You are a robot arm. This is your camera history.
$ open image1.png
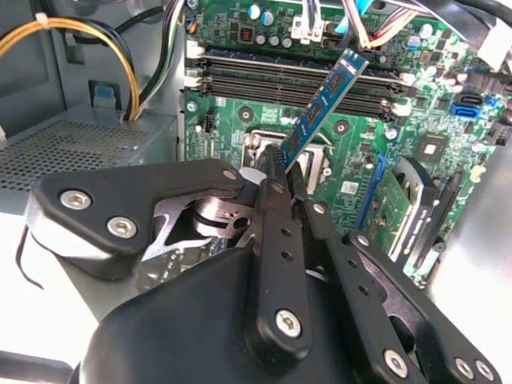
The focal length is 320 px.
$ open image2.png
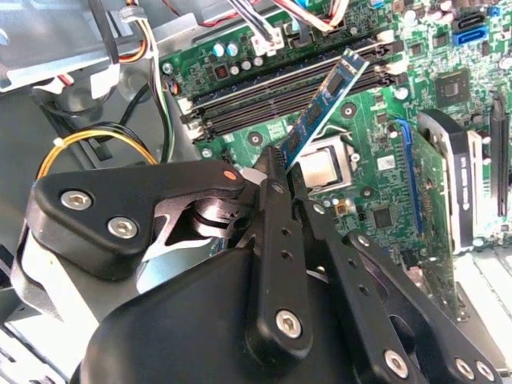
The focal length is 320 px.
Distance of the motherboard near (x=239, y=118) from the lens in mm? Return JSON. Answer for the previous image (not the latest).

{"result_mm": 254}

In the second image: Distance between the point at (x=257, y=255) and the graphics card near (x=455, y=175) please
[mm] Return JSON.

{"result_mm": 153}

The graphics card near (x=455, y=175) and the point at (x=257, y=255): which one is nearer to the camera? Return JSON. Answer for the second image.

{"result": "point at (x=257, y=255)"}

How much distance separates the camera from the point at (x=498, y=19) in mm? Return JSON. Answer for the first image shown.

{"result_mm": 147}

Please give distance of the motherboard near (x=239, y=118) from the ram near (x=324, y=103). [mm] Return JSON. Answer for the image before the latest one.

{"result_mm": 118}

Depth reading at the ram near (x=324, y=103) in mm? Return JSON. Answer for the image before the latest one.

{"result_mm": 146}

